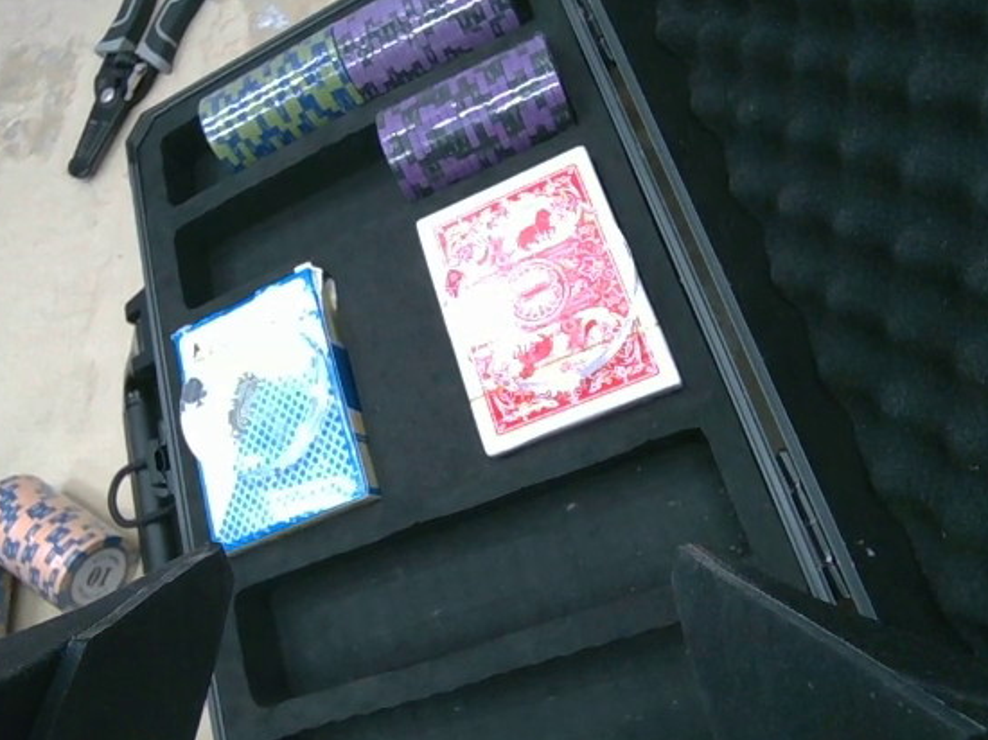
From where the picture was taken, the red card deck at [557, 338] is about 24.9cm away.
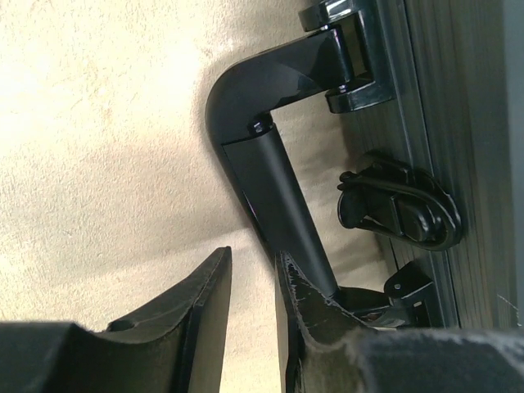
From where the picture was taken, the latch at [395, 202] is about 12.8cm away.
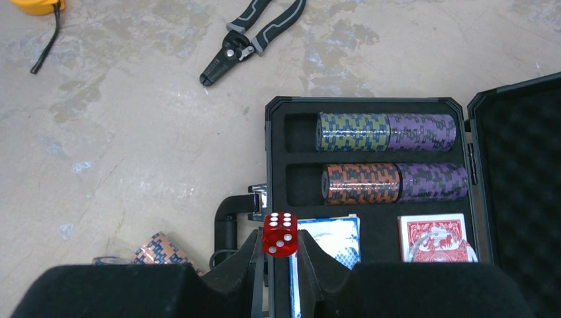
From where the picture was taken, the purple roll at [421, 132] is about 27.9cm away.
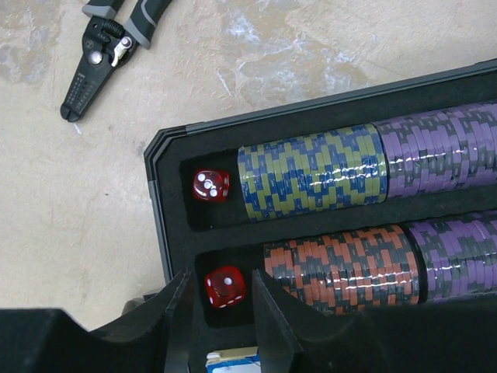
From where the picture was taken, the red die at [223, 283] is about 18.8cm away.
